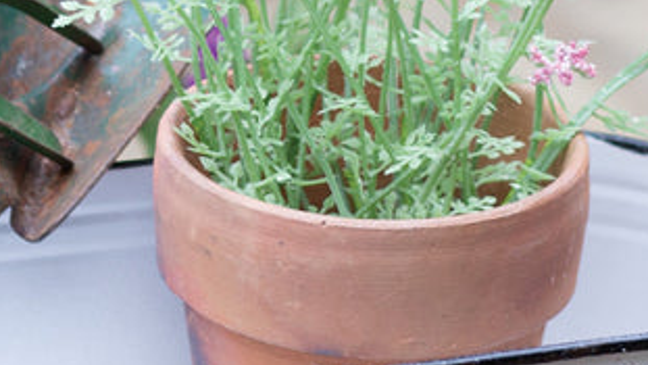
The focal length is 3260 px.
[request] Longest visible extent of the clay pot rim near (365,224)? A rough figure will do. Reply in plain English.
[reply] Measured end to end, the clay pot rim near (365,224) is approximately 122 mm.
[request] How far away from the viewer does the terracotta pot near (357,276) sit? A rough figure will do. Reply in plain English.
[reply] Seen from the camera, the terracotta pot near (357,276) lies at a depth of 924 mm.
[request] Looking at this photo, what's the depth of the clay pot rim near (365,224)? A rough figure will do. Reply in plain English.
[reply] The clay pot rim near (365,224) appears at a camera distance of 915 mm.
